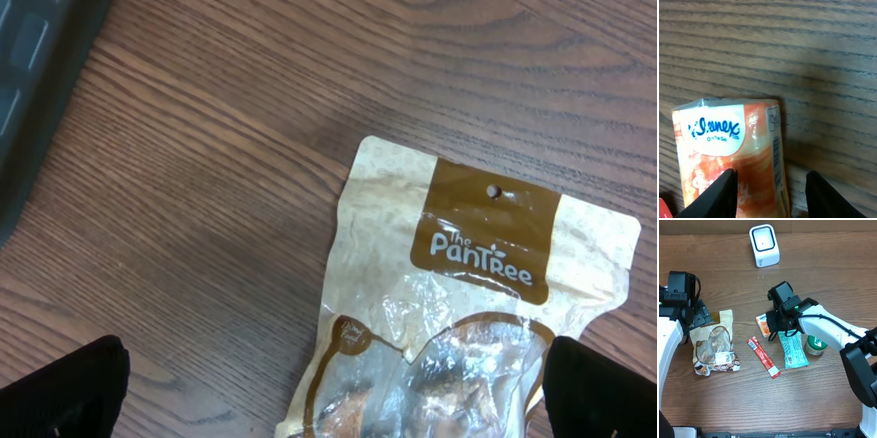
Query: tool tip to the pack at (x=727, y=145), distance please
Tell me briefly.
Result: From the end effector fingertips to the pack at (x=727, y=145) it is 3cm.
